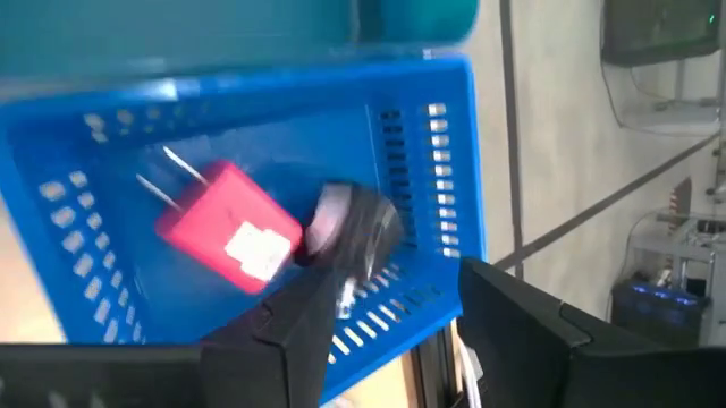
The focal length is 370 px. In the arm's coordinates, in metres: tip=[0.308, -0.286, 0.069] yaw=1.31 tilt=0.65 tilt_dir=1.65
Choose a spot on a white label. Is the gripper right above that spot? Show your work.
White label: pixel (259, 251)
Spot straight below the gripper: (311, 233)
Gap right in the image: about -0.027 m
Gap up in the image: about -0.001 m
Image right, in the arm's axes = (cos(yaw), sin(yaw)) = (cos(1.31), sin(1.31)) = (0.258, 0.966)
Image up, in the arm's axes = (-sin(yaw), cos(yaw)) = (-0.966, 0.258)
Move = gap right * image right + gap up * image up = -0.027 * (0.258, 0.966) + (-0.001) * (-0.966, 0.258) = (-0.006, -0.026) m
New position = tip + move = (0.308, -0.286) + (-0.006, -0.026) = (0.302, -0.312) m
Distance to move = sqrt((-0.006)^2 + (-0.026)^2) = 0.027 m
Lined up (within 0.02 m)? 0.027 >= 0.02, so no
